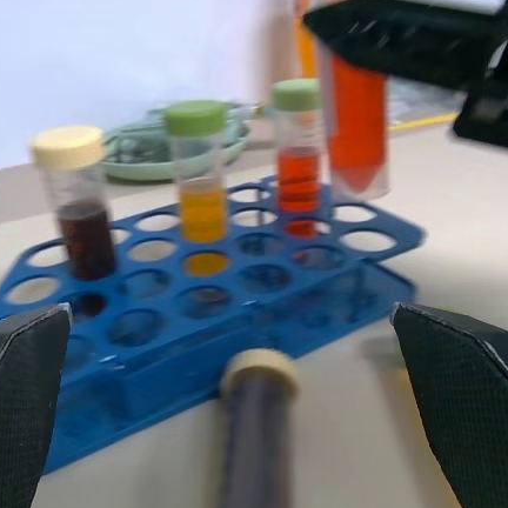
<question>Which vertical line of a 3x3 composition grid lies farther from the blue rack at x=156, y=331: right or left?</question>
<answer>right</answer>
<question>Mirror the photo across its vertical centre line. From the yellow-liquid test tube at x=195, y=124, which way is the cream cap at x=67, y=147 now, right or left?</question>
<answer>right</answer>
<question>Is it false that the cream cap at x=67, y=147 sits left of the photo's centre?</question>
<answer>no</answer>
